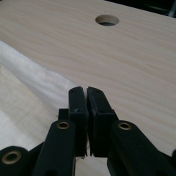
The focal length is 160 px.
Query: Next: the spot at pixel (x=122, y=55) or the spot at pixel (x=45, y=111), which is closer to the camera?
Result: The spot at pixel (x=45, y=111) is the nearer one.
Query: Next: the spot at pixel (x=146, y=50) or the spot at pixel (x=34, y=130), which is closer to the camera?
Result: The spot at pixel (x=34, y=130) is the nearer one.
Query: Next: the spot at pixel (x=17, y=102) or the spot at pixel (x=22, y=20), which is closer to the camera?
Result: The spot at pixel (x=17, y=102) is the nearer one.
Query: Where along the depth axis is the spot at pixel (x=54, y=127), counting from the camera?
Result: The spot at pixel (x=54, y=127) sits about 6.8 cm away.
